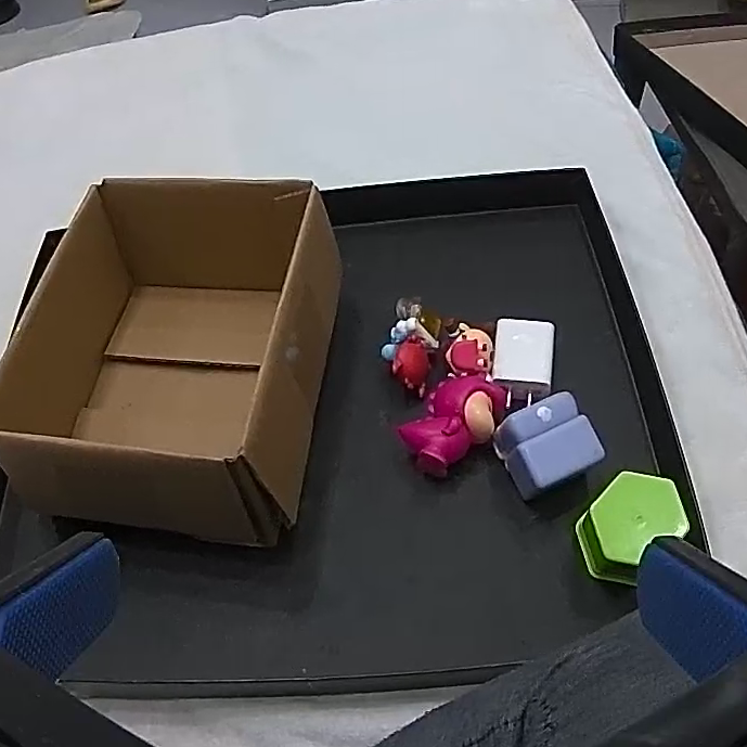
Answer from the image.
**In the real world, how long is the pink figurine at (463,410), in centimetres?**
5.9 cm

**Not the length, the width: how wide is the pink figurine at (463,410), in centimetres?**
3.7 cm

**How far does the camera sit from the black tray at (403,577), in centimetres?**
39.1 cm

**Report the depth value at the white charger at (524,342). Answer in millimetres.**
456 mm

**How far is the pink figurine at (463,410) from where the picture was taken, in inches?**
16.5 in

